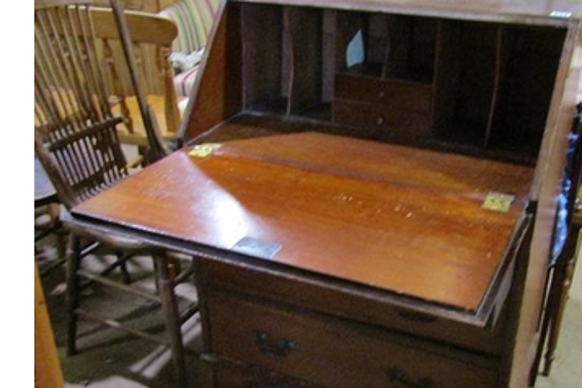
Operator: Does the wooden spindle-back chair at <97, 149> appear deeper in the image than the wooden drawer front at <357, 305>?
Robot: Yes.
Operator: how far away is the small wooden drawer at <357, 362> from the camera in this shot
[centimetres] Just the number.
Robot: 181
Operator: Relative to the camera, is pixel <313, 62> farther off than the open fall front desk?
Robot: Yes.
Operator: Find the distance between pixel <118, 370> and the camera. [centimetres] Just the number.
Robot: 222
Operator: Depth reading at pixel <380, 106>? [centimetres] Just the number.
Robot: 186
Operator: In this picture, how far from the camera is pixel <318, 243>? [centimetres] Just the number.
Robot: 148
